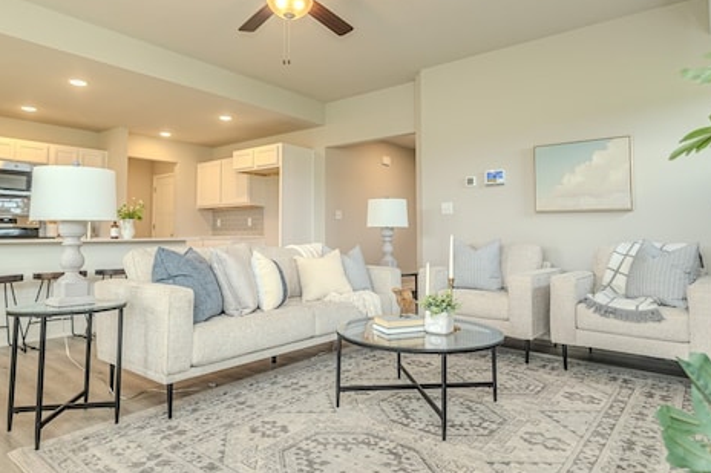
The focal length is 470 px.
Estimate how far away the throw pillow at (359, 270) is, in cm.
380.5
